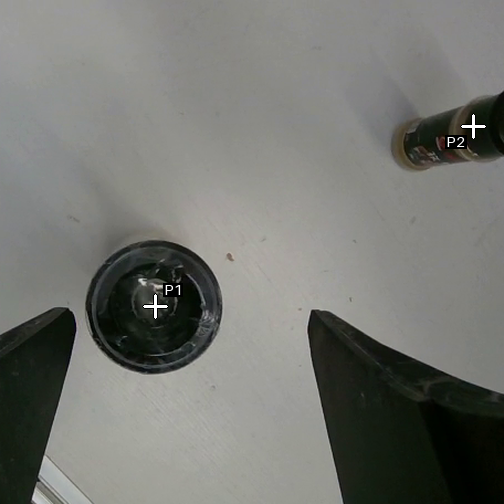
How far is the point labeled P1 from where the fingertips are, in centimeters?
Around 5.2 centimeters.
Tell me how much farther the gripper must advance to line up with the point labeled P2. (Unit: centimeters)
Around 14.6 centimeters.
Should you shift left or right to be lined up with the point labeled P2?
Right.
